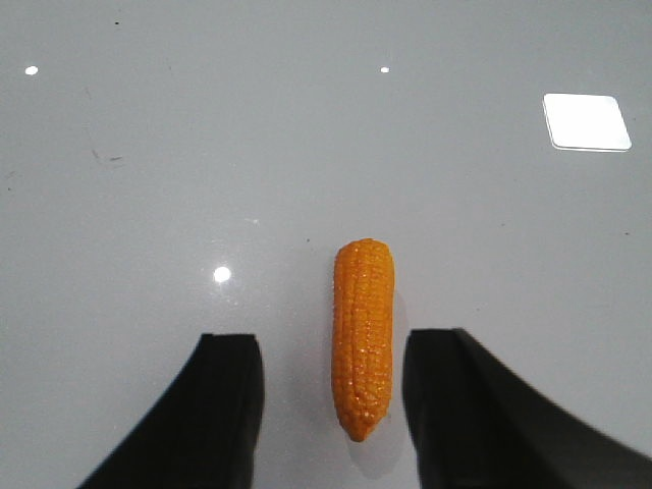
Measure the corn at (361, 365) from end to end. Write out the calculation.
Actual size ≈ 13.4 cm
Endpoints: (360, 440), (364, 240)
Size in the image = √((364 - 360)² + (440 - 240)²) = 200 px
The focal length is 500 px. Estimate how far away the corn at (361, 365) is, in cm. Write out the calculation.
Distance from the camera = focal length · actual size / size in the image = 500 · 13.4 / 200 = 33.5 cm
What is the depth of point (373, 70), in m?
0.534
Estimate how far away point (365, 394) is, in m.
0.293
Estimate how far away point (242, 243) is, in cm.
40.9
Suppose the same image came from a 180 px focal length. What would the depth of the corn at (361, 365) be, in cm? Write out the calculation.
Distance from the camera = focal length · actual size / size in the image = 180 · 13.4 / 200 = 12.1 cm
